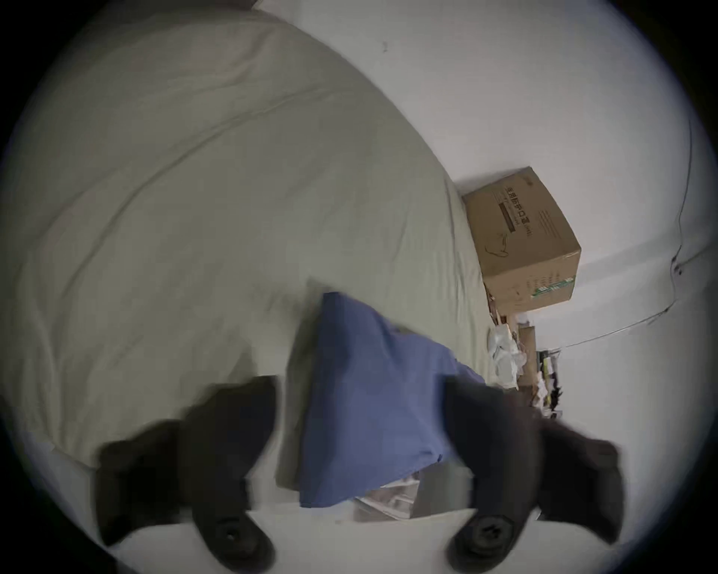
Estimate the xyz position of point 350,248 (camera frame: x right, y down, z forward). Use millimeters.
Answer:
(-9, -42, 221)

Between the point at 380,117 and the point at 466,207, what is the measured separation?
84.6cm

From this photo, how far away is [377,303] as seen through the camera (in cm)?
22.9

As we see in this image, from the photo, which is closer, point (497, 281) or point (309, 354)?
point (309, 354)

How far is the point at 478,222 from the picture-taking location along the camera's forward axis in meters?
0.988

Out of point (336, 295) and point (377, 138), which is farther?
point (377, 138)

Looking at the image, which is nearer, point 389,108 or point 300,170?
point 300,170

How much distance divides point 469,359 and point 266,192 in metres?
0.496

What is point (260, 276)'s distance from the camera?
0.140 meters

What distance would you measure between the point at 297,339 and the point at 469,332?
45.9cm

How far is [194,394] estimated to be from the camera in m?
0.086

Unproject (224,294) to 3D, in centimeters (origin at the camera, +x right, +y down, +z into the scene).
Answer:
(-8.6, 0.4, 11.8)

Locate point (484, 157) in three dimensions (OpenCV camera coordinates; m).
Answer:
(0.672, -0.707, 0.877)

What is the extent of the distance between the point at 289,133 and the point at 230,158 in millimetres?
96

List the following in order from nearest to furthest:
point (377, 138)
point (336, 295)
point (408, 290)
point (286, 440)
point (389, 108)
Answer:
point (286, 440)
point (336, 295)
point (408, 290)
point (377, 138)
point (389, 108)

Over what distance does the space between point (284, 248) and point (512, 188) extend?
127.6 cm

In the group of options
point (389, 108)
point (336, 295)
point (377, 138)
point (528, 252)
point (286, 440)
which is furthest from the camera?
point (528, 252)

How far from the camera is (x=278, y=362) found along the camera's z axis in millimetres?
133

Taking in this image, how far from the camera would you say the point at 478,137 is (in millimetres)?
787

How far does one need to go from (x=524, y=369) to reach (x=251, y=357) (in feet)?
6.528

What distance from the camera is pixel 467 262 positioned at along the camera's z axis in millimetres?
640

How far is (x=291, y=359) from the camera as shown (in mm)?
142

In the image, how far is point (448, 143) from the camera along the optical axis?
860 mm
